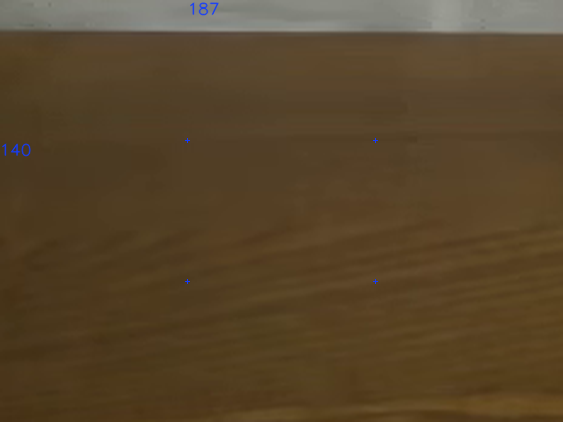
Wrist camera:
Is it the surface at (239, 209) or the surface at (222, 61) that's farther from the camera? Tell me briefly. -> Farther: the surface at (222, 61)
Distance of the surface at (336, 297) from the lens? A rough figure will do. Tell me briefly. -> Looks like 38 centimeters.
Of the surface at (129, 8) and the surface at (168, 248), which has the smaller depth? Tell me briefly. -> The surface at (168, 248) is the nearer one.
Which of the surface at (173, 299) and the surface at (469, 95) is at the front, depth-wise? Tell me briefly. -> That's the surface at (173, 299).
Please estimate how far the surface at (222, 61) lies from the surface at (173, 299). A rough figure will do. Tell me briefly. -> It comes to 26 centimeters.
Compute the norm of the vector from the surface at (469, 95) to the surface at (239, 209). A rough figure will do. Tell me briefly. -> Approximately 22 centimeters.
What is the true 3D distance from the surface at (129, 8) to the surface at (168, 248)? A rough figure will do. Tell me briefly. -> Around 29 centimeters, point to point.
